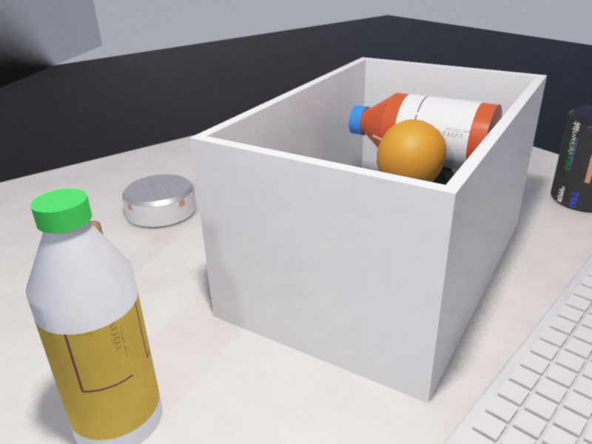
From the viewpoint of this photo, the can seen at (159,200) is 610 mm away.
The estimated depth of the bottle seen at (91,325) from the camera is 306 mm.
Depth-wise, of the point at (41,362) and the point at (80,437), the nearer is the point at (80,437).
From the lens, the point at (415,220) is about 327 mm away.
